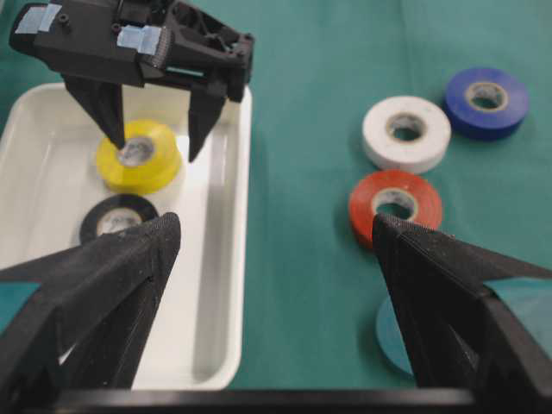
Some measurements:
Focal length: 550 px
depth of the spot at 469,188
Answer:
46.9 centimeters
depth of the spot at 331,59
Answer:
56.3 centimeters
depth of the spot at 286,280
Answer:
43.6 centimeters
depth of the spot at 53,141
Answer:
53.2 centimeters
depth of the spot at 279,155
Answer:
50.3 centimeters
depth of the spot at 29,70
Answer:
59.1 centimeters
